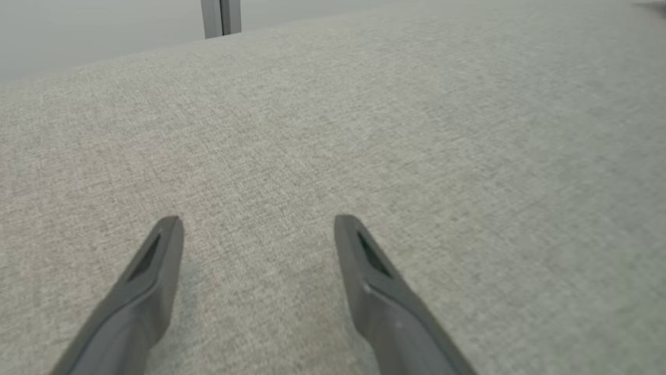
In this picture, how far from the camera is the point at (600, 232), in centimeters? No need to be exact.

14cm.

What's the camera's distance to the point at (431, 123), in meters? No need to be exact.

Close to 0.18m.

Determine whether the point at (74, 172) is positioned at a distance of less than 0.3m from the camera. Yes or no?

Yes.

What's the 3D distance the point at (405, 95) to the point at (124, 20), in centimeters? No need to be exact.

Close to 46cm.

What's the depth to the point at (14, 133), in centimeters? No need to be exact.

The camera is 16cm from the point at (14, 133).

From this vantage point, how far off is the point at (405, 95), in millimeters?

The camera is 203mm from the point at (405, 95).

